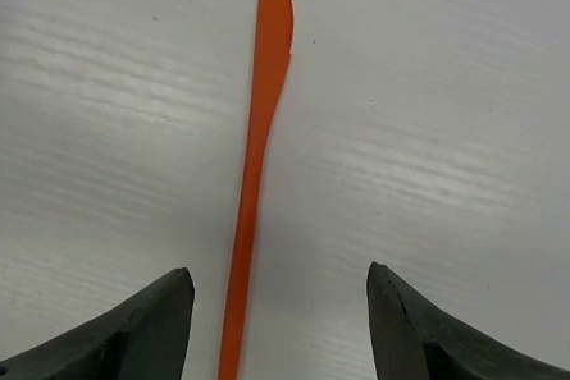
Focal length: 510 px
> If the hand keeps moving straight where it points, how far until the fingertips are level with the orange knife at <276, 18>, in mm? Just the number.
101
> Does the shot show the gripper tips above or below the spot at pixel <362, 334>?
Above.
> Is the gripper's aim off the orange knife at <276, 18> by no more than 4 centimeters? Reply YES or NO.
YES.
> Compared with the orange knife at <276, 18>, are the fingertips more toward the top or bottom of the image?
Bottom.
